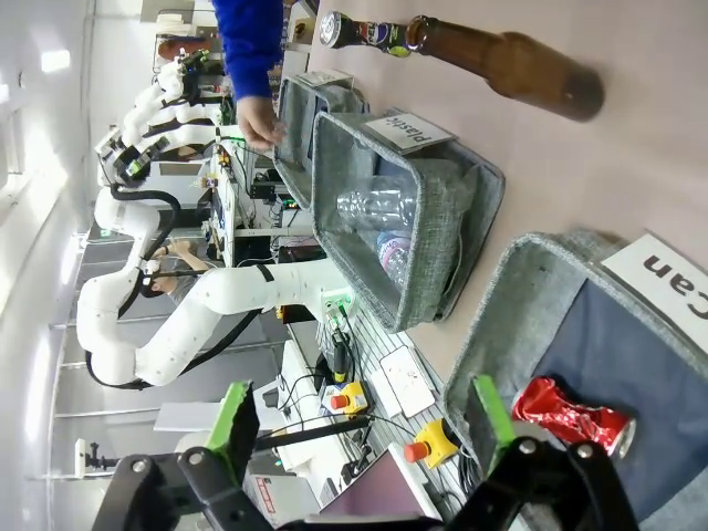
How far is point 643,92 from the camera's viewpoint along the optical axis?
0.244m

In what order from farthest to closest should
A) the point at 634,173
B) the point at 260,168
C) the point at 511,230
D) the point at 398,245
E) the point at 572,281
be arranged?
the point at 260,168, the point at 398,245, the point at 511,230, the point at 572,281, the point at 634,173

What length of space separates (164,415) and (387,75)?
114.0 cm

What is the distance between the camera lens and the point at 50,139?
9.820 ft

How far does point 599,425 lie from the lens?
26.8 cm

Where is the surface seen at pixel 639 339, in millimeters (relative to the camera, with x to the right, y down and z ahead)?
(236, 54, 269)

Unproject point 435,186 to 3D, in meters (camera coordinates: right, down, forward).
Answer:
(0.078, -0.085, 0.376)

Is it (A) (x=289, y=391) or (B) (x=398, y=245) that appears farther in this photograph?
(A) (x=289, y=391)

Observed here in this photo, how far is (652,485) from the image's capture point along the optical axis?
24.4cm

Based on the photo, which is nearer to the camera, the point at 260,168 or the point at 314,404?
the point at 314,404

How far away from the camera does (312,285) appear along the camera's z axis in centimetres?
101.0

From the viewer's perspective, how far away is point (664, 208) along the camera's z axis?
247 millimetres

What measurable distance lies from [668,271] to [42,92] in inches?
171.39

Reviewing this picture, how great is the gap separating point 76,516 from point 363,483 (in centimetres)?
248.1

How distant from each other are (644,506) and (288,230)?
2.448 meters

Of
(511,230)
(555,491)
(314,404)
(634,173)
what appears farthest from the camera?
(314,404)

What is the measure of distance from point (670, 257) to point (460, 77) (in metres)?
0.331

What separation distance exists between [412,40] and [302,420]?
1196mm

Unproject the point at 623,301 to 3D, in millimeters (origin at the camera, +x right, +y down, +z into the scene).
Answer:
(174, 18, 218)

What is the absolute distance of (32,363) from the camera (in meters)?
2.380

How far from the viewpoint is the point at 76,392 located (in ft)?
8.964

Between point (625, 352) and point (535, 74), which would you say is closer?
point (535, 74)

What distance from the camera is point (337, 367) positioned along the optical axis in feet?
3.673
